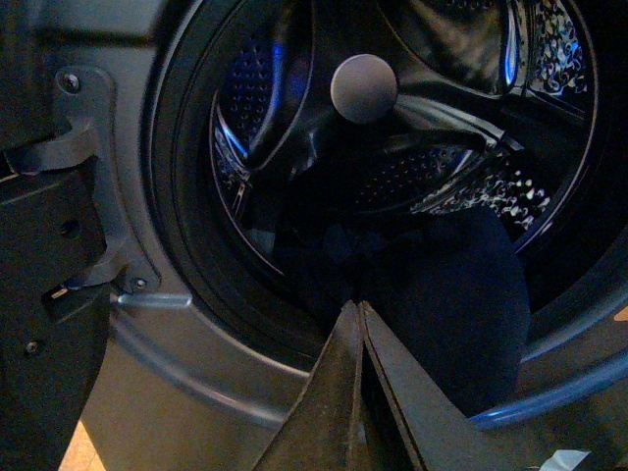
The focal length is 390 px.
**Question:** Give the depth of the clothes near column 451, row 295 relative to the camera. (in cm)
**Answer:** Approximately 32.4 centimetres.

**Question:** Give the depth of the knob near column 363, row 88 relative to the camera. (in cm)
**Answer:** Approximately 63.4 centimetres.

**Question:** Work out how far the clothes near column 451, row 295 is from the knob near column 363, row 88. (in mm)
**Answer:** The distance is about 427 millimetres.

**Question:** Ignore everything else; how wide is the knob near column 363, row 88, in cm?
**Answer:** About 10.7 centimetres across.

